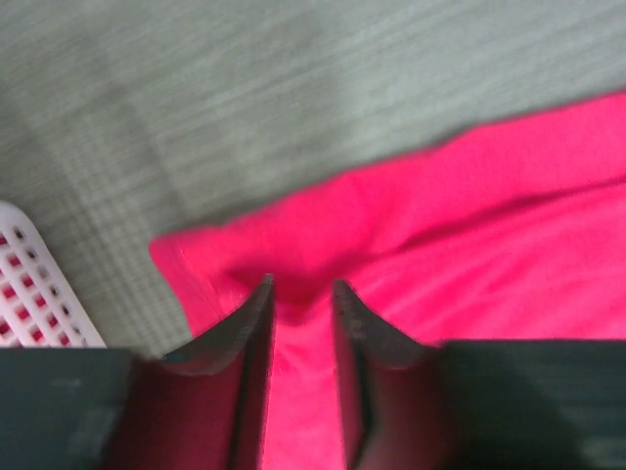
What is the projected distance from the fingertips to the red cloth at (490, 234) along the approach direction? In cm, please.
3.7cm

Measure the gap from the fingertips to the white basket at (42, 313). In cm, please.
12.1cm

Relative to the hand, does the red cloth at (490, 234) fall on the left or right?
right

